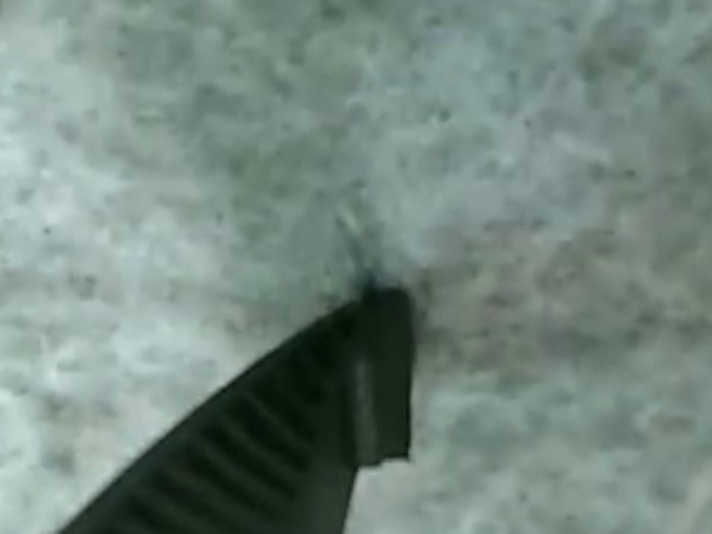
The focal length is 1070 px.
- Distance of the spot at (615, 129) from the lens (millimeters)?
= 113
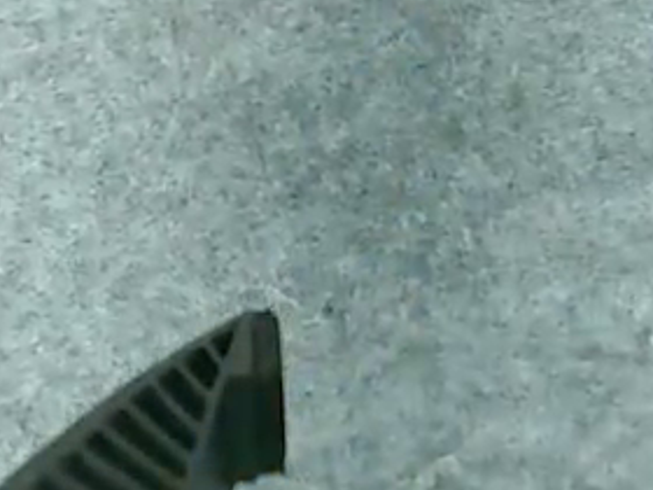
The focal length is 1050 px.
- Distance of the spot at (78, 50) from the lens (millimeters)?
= 283
